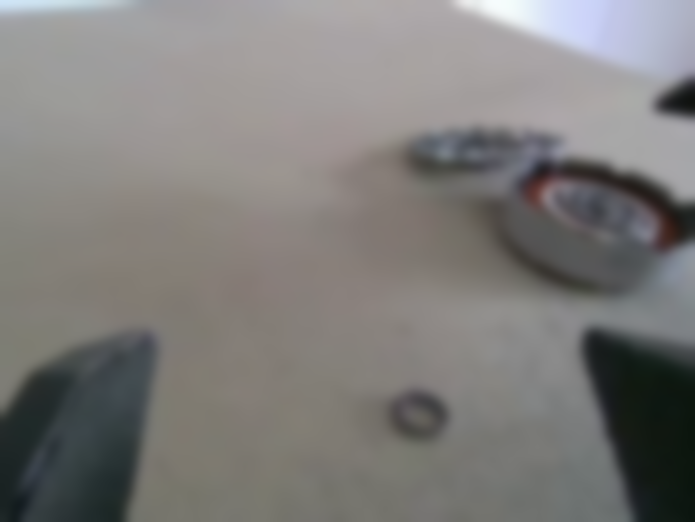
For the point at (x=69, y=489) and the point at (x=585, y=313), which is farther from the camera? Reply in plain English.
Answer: The point at (x=585, y=313) is the farther one.
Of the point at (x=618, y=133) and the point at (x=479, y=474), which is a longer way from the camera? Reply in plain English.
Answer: The point at (x=618, y=133) is the more distant one.
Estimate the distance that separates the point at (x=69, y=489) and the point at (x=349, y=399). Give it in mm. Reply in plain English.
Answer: Approximately 164 millimeters.
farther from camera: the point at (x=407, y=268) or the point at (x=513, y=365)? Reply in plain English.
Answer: The point at (x=407, y=268) is the farther one.
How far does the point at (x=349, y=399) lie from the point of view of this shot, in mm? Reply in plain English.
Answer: 225 millimeters or so.
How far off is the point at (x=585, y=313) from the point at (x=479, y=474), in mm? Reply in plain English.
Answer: Around 116 millimeters.
